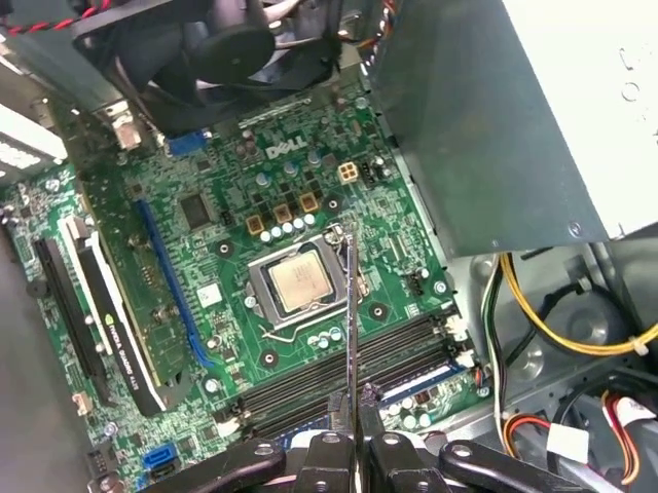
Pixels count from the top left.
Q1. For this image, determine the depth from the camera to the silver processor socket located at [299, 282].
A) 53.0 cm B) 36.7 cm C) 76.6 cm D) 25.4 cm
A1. D) 25.4 cm

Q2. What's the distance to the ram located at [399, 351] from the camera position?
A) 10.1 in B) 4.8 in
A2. A) 10.1 in

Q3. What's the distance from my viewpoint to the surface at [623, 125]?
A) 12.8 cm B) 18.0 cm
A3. A) 12.8 cm

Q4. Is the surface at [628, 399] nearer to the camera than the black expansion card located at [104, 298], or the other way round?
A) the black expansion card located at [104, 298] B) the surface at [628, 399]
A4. A) the black expansion card located at [104, 298]

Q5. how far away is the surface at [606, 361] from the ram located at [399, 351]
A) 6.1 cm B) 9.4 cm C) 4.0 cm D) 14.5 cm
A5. D) 14.5 cm

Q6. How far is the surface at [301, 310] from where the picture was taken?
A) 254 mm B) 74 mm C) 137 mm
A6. A) 254 mm

